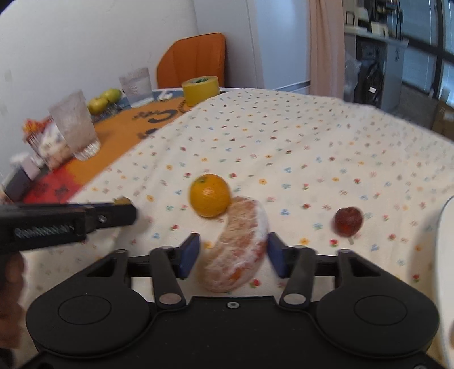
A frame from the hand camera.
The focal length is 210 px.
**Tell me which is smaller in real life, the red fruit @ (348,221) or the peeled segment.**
The red fruit

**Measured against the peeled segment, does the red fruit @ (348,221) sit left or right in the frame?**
Right

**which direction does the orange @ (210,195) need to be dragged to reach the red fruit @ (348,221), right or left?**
Right

